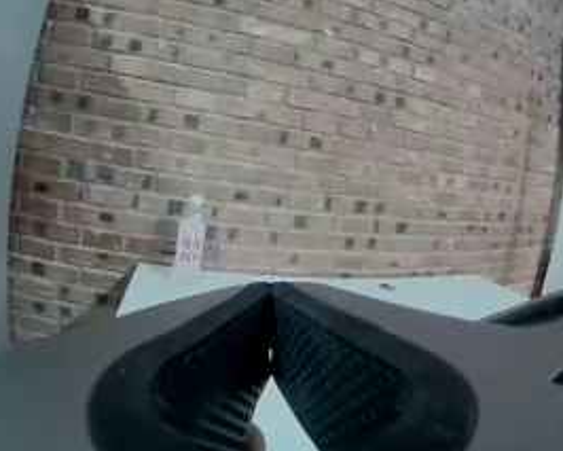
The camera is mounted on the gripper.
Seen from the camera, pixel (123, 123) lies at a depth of 72.7 cm.
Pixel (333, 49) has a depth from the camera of 82.8 cm.
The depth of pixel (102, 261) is 81.3 cm.
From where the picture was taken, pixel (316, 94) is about 85.3 cm away.
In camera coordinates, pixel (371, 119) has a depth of 92.6 cm.
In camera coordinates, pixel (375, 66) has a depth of 88.2 cm.
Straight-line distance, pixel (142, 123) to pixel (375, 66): 71.0 cm.
